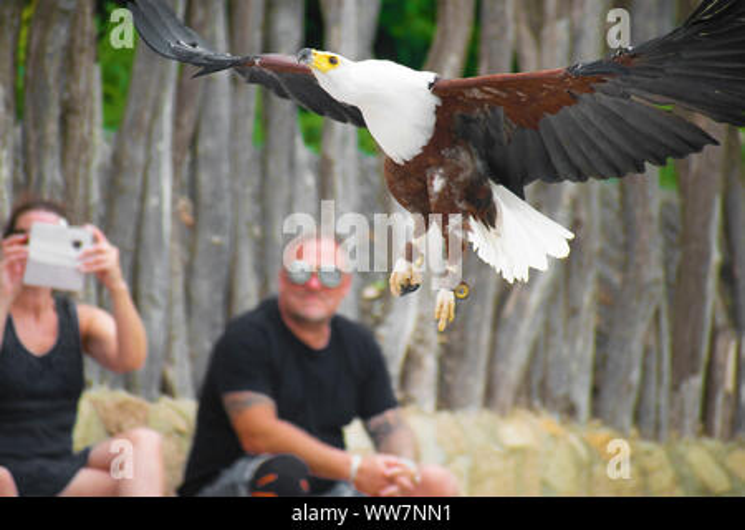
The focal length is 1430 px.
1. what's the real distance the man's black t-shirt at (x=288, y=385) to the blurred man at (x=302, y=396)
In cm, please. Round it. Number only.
5
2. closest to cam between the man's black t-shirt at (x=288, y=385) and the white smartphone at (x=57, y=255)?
white smartphone
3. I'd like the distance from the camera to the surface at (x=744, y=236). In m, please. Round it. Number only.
4.92
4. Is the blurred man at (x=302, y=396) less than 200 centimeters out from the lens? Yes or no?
no
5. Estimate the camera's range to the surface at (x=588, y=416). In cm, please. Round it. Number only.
488
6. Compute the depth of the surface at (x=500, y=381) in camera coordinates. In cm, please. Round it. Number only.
464
